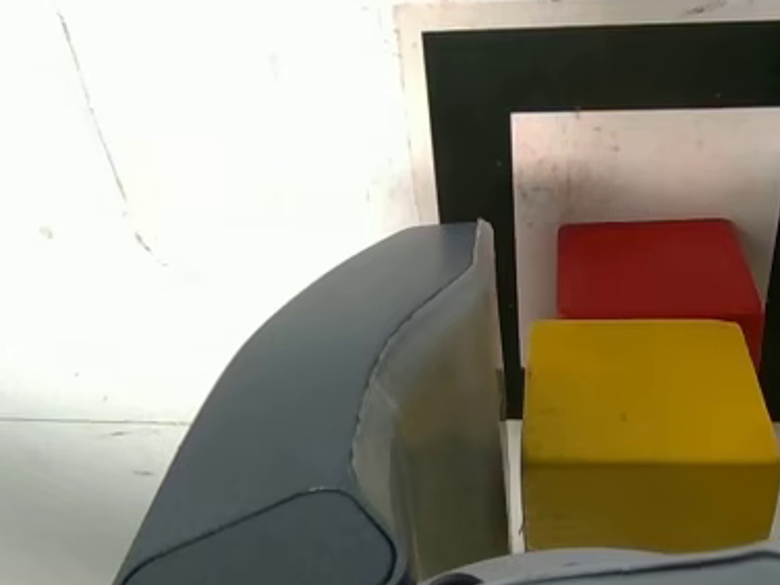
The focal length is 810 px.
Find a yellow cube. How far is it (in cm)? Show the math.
Pixel: (648, 438)
Opposite edges: (523, 435), (772, 435)
Size in the image = 772 - 523 = 249 px
True size ≈ 3.9 cm
Distance = focal length * true size / size in the image = 810 * 3.9 / 249 = 12.7 cm
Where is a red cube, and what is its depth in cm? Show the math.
Pixel: (681, 268)
Opposite edges: (556, 291), (756, 291)
Size in the image = 756 - 556 = 200 px
True size ≈ 4.0 cm
Distance = focal length * true size / size in the image = 810 * 4.0 / 200 = 16.2 cm
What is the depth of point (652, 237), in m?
0.185
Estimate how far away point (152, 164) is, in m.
0.194
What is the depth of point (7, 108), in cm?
18.9
